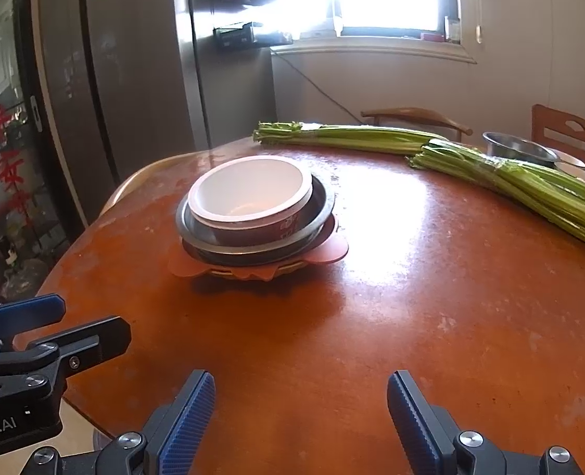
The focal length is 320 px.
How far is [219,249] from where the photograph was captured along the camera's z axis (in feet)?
0.82

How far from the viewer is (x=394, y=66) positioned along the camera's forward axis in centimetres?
122.5

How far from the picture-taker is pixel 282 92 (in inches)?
57.39

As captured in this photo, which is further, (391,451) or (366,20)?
(366,20)

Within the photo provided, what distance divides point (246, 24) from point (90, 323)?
3.804ft

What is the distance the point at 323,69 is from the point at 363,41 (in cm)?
23.1

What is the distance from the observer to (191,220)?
0.28 metres

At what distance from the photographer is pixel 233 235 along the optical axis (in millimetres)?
249

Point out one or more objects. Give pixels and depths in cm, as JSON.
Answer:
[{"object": "white-lined bowl", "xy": [250, 192], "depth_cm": 31.2}]

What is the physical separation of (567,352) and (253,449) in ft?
0.85

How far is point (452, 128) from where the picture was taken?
1.18 meters

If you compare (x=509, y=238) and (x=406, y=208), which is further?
(x=406, y=208)

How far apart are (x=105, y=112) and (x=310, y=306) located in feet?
4.10

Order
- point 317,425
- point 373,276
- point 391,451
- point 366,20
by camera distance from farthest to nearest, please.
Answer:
point 366,20 → point 373,276 → point 317,425 → point 391,451

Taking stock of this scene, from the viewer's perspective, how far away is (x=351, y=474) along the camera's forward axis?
0.458 ft

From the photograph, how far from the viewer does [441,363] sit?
0.649 ft

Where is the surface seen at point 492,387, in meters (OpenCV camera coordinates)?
(0.139, 0.099, 0.173)

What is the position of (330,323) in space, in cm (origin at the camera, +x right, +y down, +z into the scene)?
(3.0, 6.7, 24.2)
